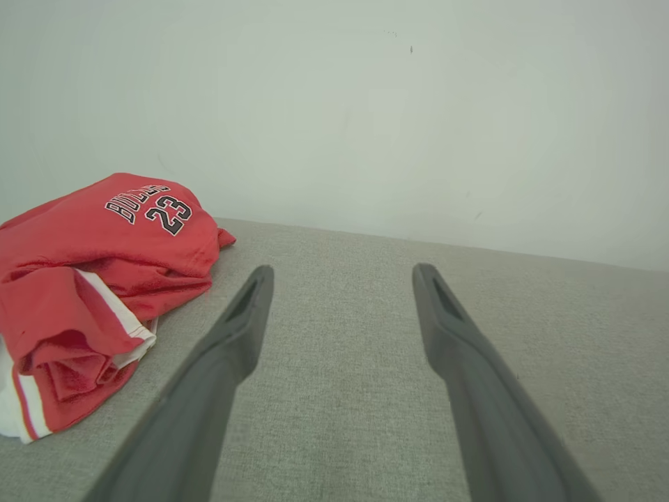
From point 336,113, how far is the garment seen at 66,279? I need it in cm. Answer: Roughly 47.0 cm.
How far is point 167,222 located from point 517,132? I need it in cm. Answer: Just about 56.1 cm.
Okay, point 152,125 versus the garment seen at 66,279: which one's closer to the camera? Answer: The garment seen at 66,279 is closer.
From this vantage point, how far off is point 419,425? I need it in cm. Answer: Estimated at 21.8 cm.
